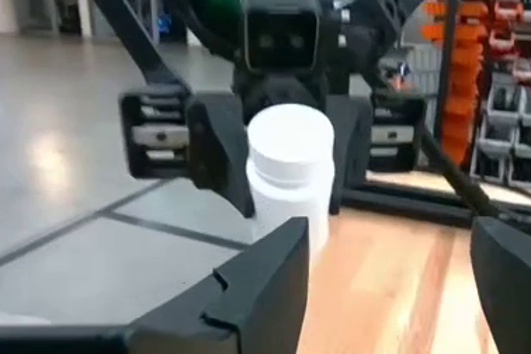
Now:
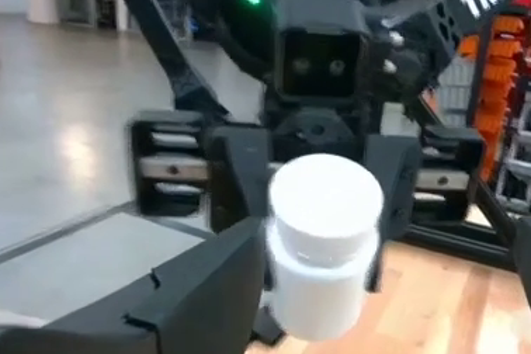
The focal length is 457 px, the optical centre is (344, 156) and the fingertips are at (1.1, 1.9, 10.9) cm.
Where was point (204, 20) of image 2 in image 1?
[176, 10]
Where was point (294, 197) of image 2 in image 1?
[266, 134]
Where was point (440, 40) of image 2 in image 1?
[387, 17]
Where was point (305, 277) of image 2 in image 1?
[276, 200]
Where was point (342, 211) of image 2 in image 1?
[303, 141]
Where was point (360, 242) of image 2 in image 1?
[319, 167]
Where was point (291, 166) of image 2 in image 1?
[263, 113]
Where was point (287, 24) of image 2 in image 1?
[250, 6]
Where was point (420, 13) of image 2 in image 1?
out of view
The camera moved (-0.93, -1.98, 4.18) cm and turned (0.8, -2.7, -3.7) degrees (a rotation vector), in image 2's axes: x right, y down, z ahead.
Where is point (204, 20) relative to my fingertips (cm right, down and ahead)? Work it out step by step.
Match in image 1: (176, 10)
Lens distortion: small
Corrected for the turn = (176, 10) rotated by (-0.8, 2.7, 3.7) degrees = (210, 10)
Shift in y = 10 − 20 = -10 px
Pixels from centre = 10 − 156 = -146 px
Depth = (focal length × move down − pixels from centre × move ahead) ÷ shift = (457 × (-1.98) − (-146) × 4.18) ÷ (-10) = (-904.86 − (-610.28)) ÷ (-10) = -294.58 ÷ (-10) = 29.5 cm
Right of the camera = (x − centre x) × depth ÷ focal length = (204 − 344) × 29.5 ÷ 457 = -9.0 cm
Down from the camera = (y − centre y) × depth ÷ focal length = (20 − 156) × 29.5 ÷ 457 = -8.8 cm
From the fingertips = (right, down, depth) − fingertips = (-9.0, -8.8, 29.5) − (1.1, 1.9, 10.9) = (-10.1, -10.7, 18.6) cm
If I closed now, would that point be between the fingertips? no
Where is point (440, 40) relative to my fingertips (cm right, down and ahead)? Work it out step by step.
Match in image 1: (387, 17)
Lens distortion: small
Corrected for the turn = (387, 17) rotated by (-0.8, 2.7, 3.7) degrees = (417, 27)
Shift in x = 417 − 440 = -23 px
Pixels from centre = 417 − 344 = 73 px
Depth = (focal length × move right − pixels from centre × move ahead) ÷ shift = (457 × (-0.93) − 73 × 4.18) ÷ (-23) = (-425.01 − 305.14) ÷ (-23) = -730.15 ÷ (-23) = 31.7 cm
Right of the camera = (x − centre x) × depth ÷ focal length = (440 − 344) × 31.7 ÷ 457 = 6.7 cm
Down from the camera = (y − centre y) × depth ÷ focal length = (40 − 156) × 31.7 ÷ 457 = -8.0 cm
From the fingertips = (right, down, depth) − fingertips = (6.7, -8.0, 31.7) − (1.1, 1.9, 10.9) = (5.6, -9.9, 20.8) cm
If I closed now, would that point be between the fingertips? no
